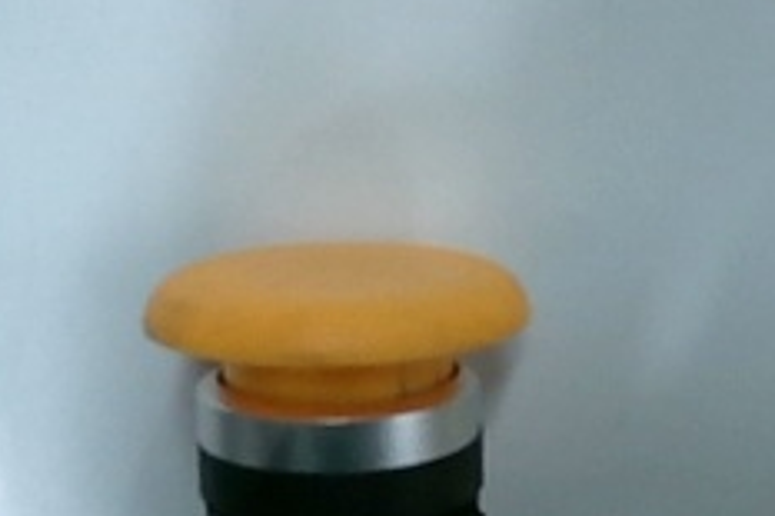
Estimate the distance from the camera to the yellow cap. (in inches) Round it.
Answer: 5 inches
